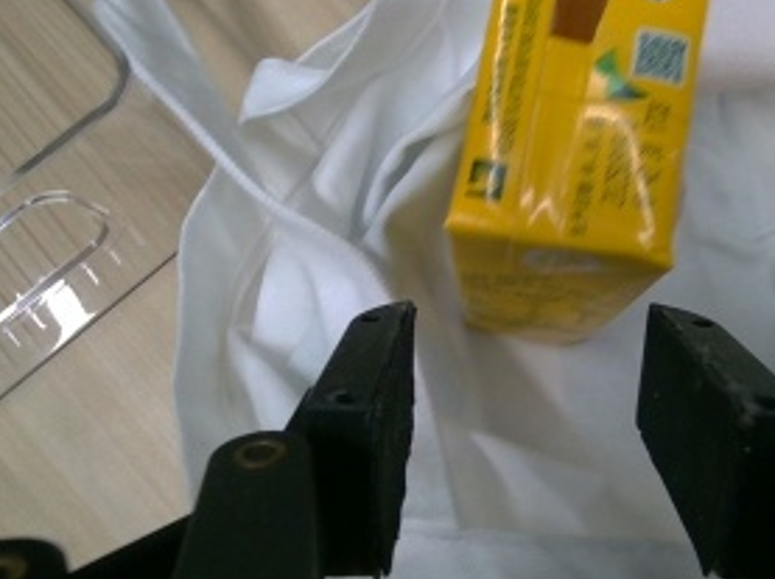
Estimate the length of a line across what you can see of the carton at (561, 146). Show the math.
Actual span ≈ 3.7 cm
Edge pixels: (468, 134), (682, 163)
Span in pixels = √((682 − 468)² + (163 − 134)²) = 216 px
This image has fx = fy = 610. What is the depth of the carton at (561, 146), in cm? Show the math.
Depth = focal length × actual span / span in pixels = 610 × 3.7 / 216 = 10.4 cm
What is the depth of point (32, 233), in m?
0.220
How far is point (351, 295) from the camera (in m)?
0.168
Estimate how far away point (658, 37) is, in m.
0.109
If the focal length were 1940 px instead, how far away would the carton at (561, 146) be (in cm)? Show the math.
Depth = focal length × actual span / span in pixels = 1940 × 3.7 / 216 = 33.2 cm
